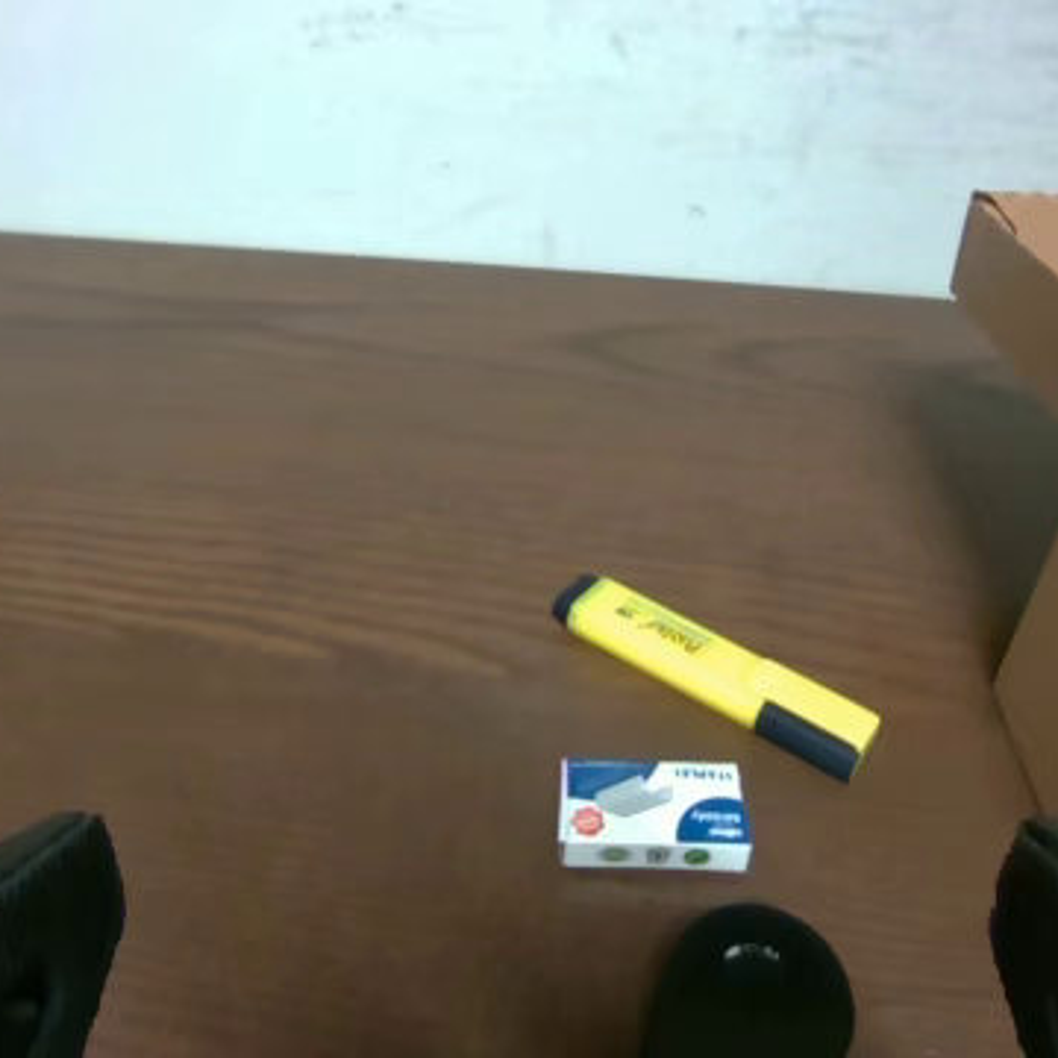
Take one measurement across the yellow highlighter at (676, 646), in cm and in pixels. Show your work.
Actual size ~ 11.3 cm
Opposite edges: (570, 588), (866, 751)
Size in pixels = sqrt((866 - 570)**2 + (751 - 588)**2) = 338 px
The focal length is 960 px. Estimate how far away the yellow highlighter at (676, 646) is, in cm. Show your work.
Depth = focal length * actual size / size in pixels = 960 * 11.3 / 338 = 32.1 cm
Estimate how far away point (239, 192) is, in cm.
60.3
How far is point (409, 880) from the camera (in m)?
0.267
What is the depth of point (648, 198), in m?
0.579
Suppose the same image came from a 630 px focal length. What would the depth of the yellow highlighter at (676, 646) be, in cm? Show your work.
Depth = focal length * actual size / size in pixels = 630 * 11.3 / 338 = 21.1 cm
